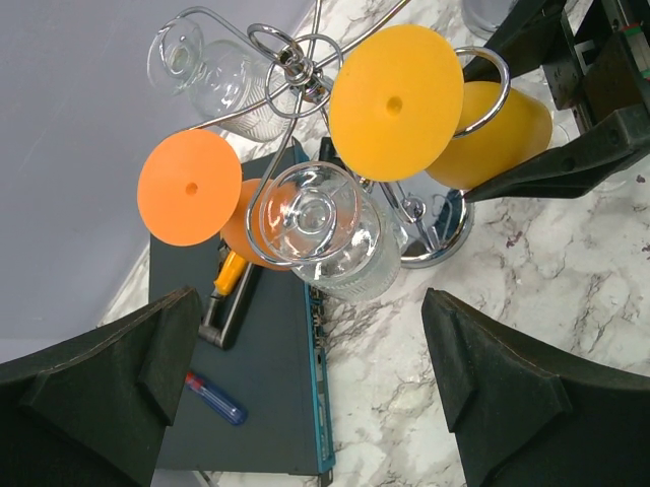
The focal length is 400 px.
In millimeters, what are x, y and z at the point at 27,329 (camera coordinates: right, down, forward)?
(-510, 137, 667)

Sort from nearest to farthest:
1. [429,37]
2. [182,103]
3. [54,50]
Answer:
[429,37] < [54,50] < [182,103]

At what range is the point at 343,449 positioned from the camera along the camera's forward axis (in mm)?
511

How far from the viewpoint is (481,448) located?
3.90 inches

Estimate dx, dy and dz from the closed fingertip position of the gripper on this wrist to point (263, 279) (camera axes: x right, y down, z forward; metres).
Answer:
(-0.085, 0.025, 0.414)

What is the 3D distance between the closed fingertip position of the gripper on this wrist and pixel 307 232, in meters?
0.065

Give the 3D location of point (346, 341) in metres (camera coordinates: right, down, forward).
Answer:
(0.025, 0.126, 0.540)

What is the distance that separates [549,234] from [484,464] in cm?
43.6

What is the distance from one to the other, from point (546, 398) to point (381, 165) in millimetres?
148

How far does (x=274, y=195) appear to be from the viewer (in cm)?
21.6

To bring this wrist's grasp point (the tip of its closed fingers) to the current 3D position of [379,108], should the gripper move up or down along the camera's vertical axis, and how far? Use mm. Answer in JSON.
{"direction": "up", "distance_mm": 90}

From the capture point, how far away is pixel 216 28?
0.612 meters

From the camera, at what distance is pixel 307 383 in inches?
19.89

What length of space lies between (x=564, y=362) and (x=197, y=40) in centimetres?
30.2

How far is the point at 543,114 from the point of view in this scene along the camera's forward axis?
10.77 inches

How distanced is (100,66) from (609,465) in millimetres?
649

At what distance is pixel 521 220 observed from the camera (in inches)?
18.96

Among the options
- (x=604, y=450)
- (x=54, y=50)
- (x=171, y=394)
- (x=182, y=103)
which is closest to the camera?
(x=604, y=450)

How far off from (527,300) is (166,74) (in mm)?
434

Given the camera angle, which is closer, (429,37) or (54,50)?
(429,37)

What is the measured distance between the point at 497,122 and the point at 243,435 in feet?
1.585

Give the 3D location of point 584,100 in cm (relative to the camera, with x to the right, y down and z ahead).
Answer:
(16.8, -9.7, 25.9)

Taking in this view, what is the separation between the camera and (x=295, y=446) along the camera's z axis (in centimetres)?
49.3

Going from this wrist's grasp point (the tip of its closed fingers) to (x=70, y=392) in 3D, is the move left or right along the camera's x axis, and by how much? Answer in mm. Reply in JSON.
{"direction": "left", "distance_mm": 44}

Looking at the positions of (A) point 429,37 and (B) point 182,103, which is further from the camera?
(B) point 182,103

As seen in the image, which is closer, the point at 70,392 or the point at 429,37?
the point at 70,392

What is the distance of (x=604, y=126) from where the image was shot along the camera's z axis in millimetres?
202
